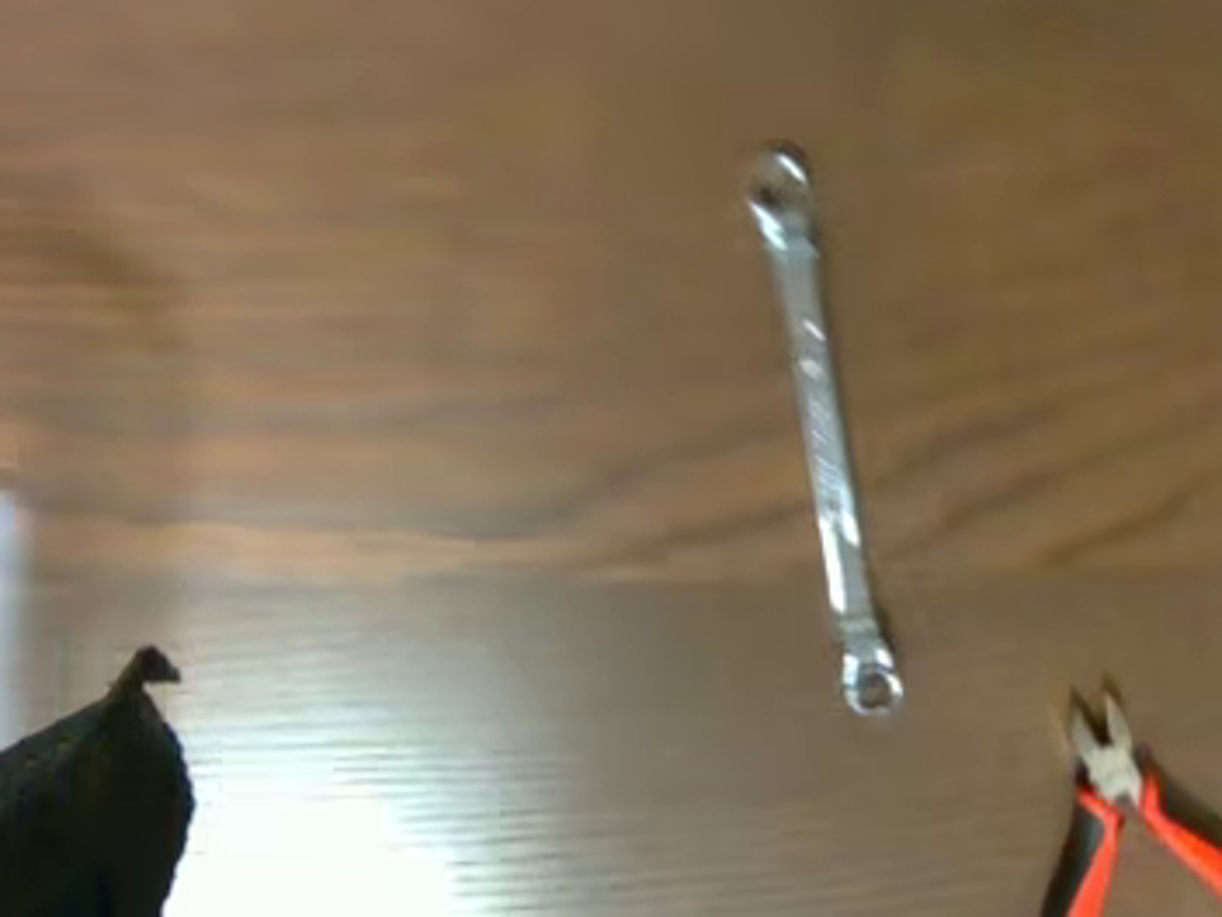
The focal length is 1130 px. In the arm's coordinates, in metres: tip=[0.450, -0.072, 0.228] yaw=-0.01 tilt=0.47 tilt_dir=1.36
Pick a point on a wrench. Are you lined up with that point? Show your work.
Wrench: pixel (817, 428)
Spot straight below the gripper: (636, 516)
Gap right in the image ≈ 0.055 m
Gap up in the image ≈ 0.027 m
Image right, in the arm's axes = (cos(yaw), sin(yaw)) = (cos(-0.01), sin(-0.01)) = (1.000, -0.010)
Image up, in the arm's axes = (-sin(yaw), cos(yaw)) = (0.010, 1.000)
Move = gap right · image right + gap up · image up = 0.055 · (1.000, -0.010) + 0.027 · (0.010, 1.000) = (0.055, 0.026) m
New position = tip + move = (0.450, -0.072) + (0.055, 0.026) = (0.505, -0.046) m
Length of the move = √(0.055² + 0.026²) = 0.061 m
Lined up (within 0.02 m)? 0.061 ≥ 0.02, so no
